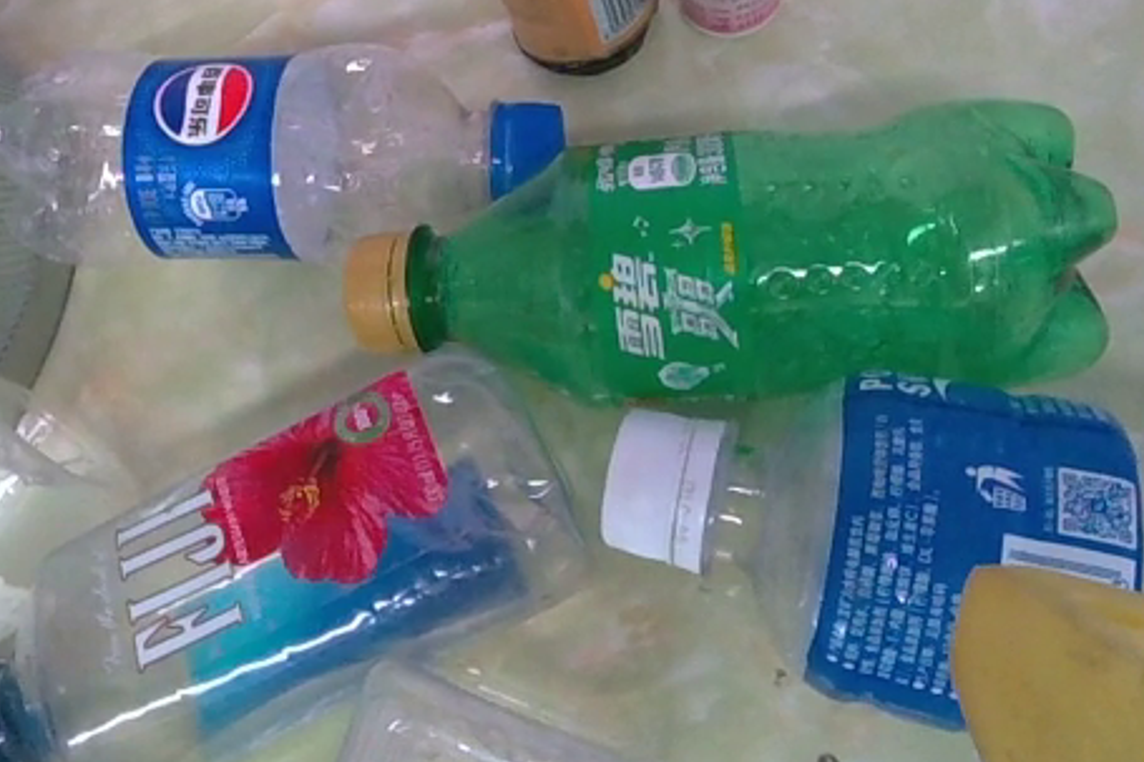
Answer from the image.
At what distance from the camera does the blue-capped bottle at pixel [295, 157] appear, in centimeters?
24.6 centimeters.

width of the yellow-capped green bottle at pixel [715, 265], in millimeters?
55 millimeters.

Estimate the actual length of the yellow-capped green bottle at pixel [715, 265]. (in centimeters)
15.8 centimeters.

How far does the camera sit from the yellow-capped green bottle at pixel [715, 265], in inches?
7.6 inches.

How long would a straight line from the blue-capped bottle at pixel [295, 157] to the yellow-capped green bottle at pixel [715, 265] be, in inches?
4.2 inches.

